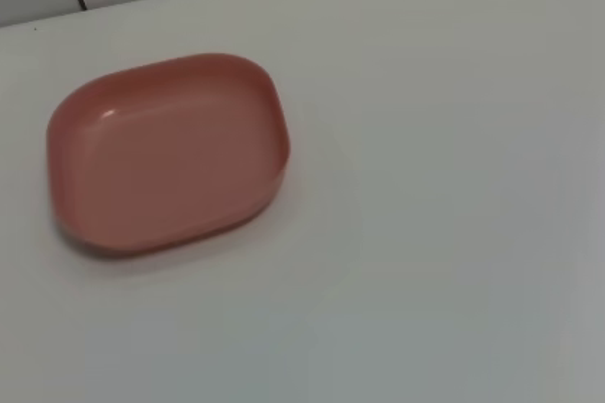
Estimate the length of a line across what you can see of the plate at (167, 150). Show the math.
Real size ≈ 12.5 cm
Edge pixels: (49, 183), (286, 124)
Size in the image = √((286 − 49)² + (183 − 124)²) = 244 px
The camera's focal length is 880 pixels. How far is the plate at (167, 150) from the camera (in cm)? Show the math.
Distance from the camera = focal length × real size ÷ size in the image = 880 × 12.5 ÷ 244 = 45.1 cm
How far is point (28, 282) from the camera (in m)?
0.425
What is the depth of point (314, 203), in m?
0.441
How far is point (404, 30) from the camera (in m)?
0.523
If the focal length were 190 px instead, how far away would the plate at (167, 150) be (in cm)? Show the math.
Distance from the camera = focal length × real size ÷ size in the image = 190 × 12.5 ÷ 244 = 9.7 cm
